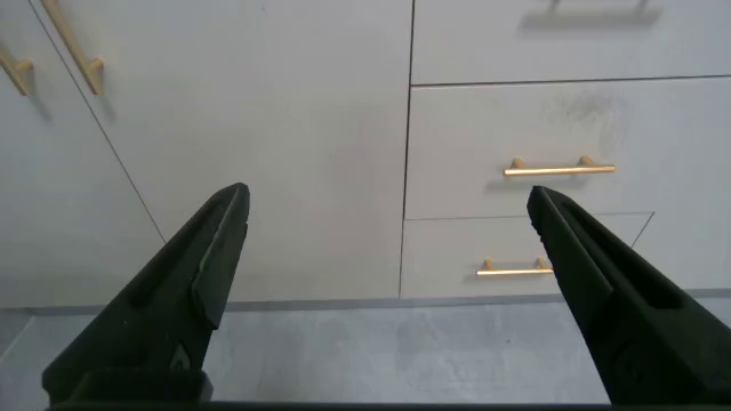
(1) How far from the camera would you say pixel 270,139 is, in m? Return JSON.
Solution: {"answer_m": 0.532}
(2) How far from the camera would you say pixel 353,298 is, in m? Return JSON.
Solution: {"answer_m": 0.826}
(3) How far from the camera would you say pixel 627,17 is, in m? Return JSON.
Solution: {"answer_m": 0.432}
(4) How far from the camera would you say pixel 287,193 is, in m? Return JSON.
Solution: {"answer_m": 0.602}
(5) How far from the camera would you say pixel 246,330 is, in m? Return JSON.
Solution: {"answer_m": 0.767}
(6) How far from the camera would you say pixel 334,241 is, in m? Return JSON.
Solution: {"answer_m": 0.698}
